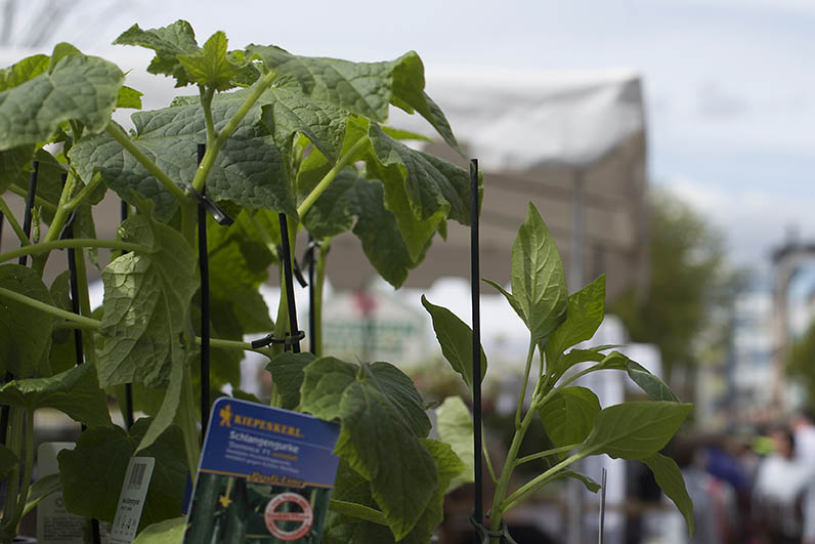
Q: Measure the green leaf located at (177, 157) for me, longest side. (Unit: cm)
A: 18.4
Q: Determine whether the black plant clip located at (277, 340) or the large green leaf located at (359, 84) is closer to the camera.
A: large green leaf
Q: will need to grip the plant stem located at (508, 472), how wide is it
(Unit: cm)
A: 0.9
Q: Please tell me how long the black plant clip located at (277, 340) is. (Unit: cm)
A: 4.7
